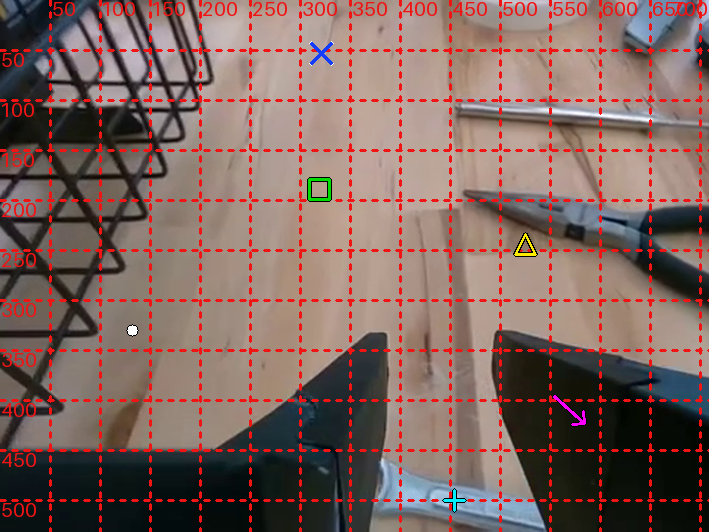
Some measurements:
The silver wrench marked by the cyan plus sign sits 0.14 meters from the camera.
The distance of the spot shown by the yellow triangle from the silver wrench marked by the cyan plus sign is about 0.12 meters.
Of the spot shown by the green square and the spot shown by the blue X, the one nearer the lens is the spot shown by the green square.
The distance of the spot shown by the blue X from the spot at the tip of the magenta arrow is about 0.34 meters.
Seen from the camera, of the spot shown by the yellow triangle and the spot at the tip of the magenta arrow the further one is the spot shown by the yellow triangle.
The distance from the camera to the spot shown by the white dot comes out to 0.22 meters.
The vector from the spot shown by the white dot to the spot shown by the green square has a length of 0.11 meters.
